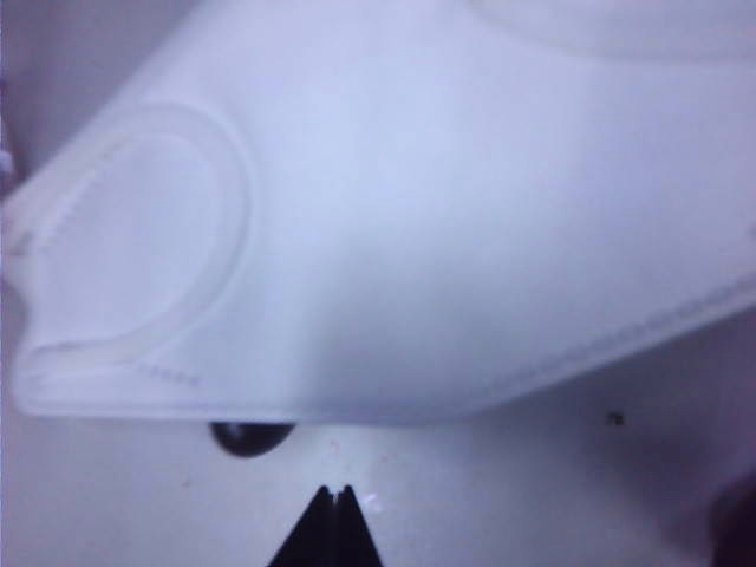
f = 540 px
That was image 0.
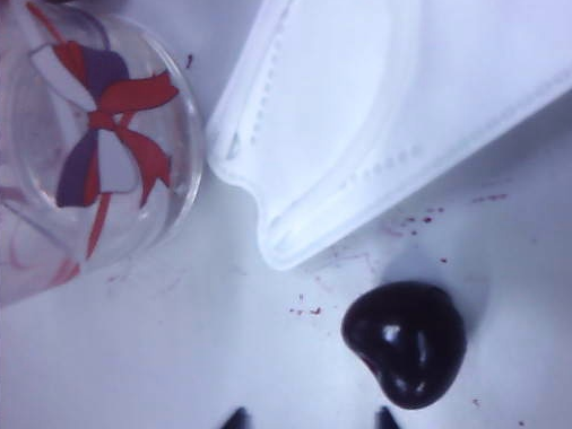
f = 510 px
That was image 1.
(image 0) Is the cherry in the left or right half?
Left.

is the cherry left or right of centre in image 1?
Right.

